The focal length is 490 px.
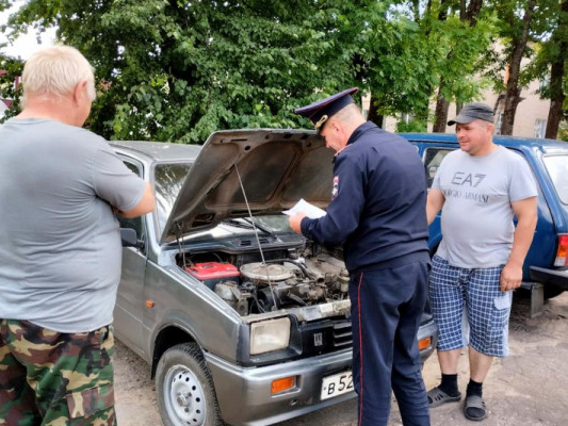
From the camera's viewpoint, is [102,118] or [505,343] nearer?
[505,343]

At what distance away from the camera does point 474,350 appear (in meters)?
3.40

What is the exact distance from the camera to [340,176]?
2491mm

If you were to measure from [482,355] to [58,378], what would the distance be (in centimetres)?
266

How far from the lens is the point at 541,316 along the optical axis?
5477 mm

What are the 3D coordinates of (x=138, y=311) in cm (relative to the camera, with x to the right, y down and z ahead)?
(-98, 66, 332)

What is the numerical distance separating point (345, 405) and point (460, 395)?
86 cm

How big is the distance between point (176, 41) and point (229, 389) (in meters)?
5.49

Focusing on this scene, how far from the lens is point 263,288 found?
3.23m

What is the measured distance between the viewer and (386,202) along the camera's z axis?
247 cm

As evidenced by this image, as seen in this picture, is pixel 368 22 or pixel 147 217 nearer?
pixel 147 217

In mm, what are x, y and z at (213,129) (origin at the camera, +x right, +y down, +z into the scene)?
(-954, -1135, 6705)

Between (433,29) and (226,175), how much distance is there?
7.20 meters

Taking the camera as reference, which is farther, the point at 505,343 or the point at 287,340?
the point at 505,343

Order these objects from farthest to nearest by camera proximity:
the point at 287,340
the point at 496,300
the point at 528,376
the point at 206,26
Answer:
the point at 206,26 → the point at 528,376 → the point at 496,300 → the point at 287,340

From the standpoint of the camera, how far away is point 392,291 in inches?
98.6

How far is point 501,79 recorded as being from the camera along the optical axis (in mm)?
14856

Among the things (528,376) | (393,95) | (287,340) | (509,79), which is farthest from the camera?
(509,79)

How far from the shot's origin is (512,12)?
12.7 m

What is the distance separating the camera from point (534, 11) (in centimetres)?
1238

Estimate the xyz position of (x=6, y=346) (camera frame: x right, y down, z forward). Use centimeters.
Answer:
(-112, 54, 200)

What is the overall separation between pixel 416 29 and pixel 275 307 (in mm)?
6654

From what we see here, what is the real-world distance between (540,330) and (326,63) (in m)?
4.83
